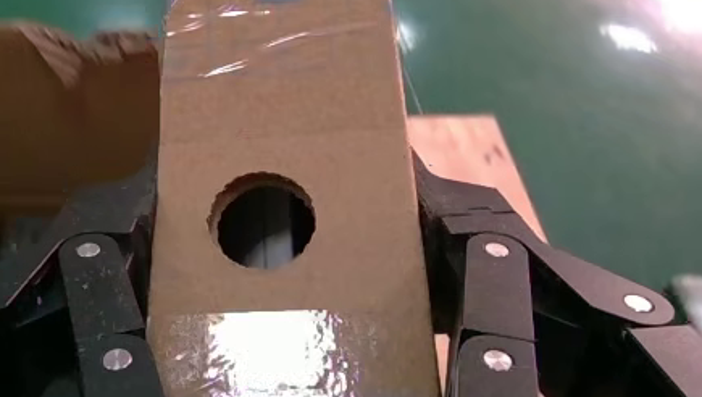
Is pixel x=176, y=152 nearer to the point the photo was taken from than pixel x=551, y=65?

Yes.

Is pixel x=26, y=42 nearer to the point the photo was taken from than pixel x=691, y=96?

Yes.

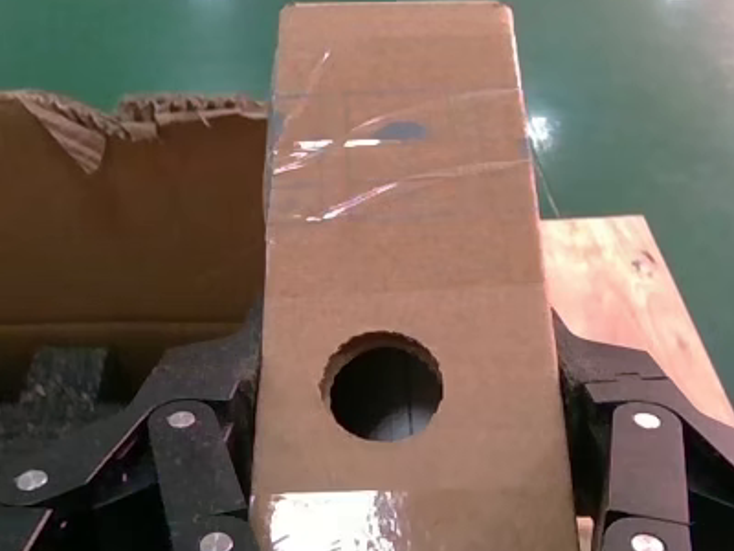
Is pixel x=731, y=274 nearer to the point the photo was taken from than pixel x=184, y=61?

Yes.

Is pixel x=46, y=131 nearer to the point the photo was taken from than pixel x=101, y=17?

Yes.

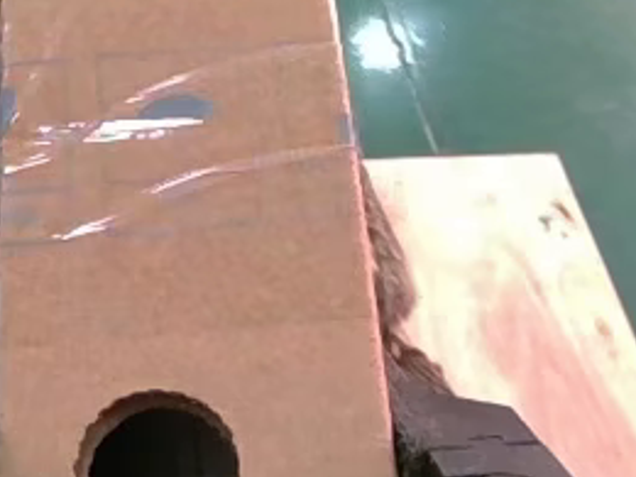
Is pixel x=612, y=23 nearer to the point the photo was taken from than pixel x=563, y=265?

No.

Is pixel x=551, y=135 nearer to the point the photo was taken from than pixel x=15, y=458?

No.

